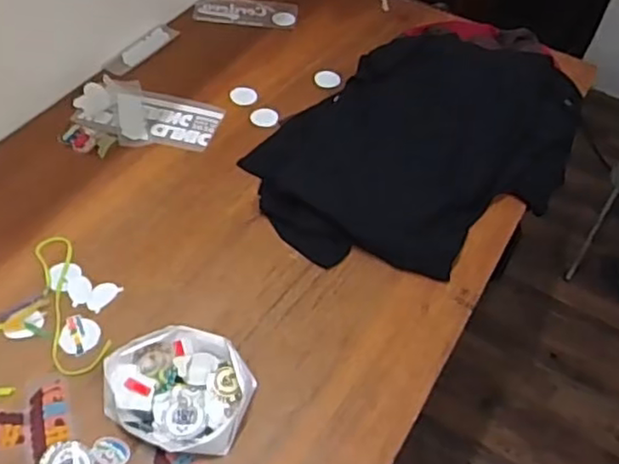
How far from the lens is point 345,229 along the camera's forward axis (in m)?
1.112

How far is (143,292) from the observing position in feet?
3.297

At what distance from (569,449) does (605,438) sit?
0.110 metres

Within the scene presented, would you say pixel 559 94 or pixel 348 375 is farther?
pixel 559 94

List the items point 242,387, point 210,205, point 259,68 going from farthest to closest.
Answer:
point 259,68
point 210,205
point 242,387

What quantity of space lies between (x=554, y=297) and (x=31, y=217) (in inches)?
62.18

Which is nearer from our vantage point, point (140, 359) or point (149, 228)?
point (140, 359)

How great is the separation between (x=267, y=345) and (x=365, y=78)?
1.871 ft

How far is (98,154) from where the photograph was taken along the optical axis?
3.942ft

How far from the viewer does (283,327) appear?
983 millimetres

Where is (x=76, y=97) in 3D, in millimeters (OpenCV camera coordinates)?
(-478, -276, 1302)

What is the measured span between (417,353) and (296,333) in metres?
0.186

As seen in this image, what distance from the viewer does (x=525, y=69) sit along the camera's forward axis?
1258 mm

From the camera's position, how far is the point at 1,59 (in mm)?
1193

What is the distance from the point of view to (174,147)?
48.45 inches

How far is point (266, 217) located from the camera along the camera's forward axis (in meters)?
1.111

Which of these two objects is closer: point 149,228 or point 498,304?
point 149,228

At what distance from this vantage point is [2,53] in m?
1.191

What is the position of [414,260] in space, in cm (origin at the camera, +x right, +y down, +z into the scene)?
(17.3, 4.7, 105.5)

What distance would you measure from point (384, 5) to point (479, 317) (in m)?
0.917

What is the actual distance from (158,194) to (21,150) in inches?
11.13

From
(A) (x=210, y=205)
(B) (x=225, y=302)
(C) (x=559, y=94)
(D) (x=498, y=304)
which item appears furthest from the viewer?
(D) (x=498, y=304)

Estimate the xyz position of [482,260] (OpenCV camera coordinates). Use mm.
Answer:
(294, 48, 1085)
